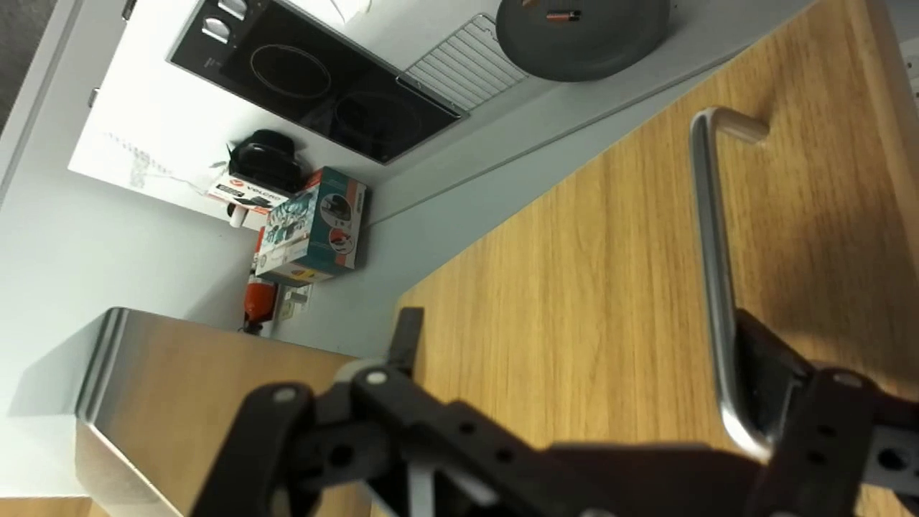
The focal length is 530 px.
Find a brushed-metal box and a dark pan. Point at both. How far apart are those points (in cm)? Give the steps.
Brushed-metal box: at (215, 388), depth ~ 42.0 cm
Dark pan: at (581, 36), depth ~ 84.1 cm
Gap across the image ~ 60.0 cm
Depth gap = 84.1 - 42.0 = 42.1 cm
Straight-line distance = sqrt(gap across the image**2 + depth gap**2) = sqrt(60.0**2 + 42.1**2) = 73.3 cm
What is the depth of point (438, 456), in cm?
8.8
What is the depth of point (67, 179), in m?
1.48
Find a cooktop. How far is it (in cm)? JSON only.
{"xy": [316, 80], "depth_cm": 100.1}
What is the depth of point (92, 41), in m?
1.61
